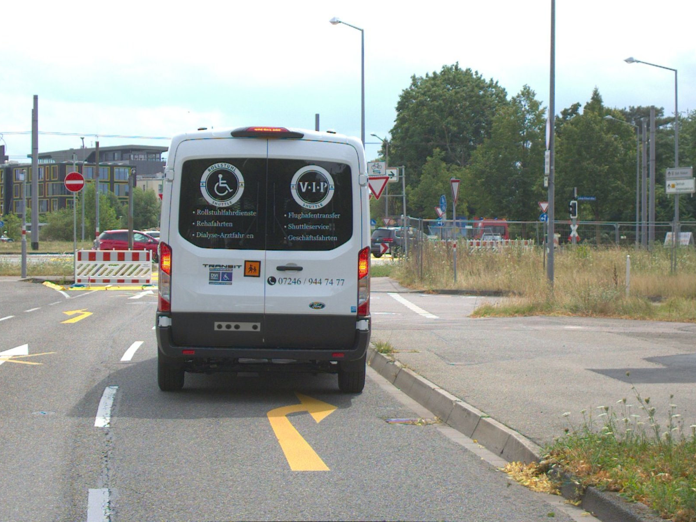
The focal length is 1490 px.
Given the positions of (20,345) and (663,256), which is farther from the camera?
(663,256)

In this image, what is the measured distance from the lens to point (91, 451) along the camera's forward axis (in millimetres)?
10545

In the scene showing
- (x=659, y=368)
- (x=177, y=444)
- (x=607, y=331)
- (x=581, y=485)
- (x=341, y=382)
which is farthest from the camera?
(x=607, y=331)

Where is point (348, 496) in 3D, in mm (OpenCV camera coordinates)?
(3, 1405, 8933)

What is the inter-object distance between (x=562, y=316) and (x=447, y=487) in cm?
1609

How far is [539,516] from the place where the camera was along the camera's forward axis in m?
8.35

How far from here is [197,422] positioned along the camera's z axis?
1227cm

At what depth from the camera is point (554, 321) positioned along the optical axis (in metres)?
23.7

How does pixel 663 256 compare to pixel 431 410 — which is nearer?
pixel 431 410

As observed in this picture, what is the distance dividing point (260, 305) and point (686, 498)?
5767mm

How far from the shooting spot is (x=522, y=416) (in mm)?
11718

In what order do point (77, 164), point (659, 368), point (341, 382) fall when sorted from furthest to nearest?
point (77, 164)
point (659, 368)
point (341, 382)

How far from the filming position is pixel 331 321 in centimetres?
1300

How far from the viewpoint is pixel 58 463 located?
992 centimetres

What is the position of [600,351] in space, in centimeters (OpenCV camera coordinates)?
(297, 106, 1762)

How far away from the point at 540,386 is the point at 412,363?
2.39m

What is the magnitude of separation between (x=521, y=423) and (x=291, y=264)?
2758 millimetres

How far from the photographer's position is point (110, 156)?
50481 mm

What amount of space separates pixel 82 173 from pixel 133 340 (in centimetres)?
2481

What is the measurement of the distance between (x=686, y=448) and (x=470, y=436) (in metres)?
2.79

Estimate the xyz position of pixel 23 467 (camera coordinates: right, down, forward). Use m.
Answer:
(-2.12, 1.34, 9.72)

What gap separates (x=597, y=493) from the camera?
335 inches

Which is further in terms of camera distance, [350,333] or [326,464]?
[350,333]
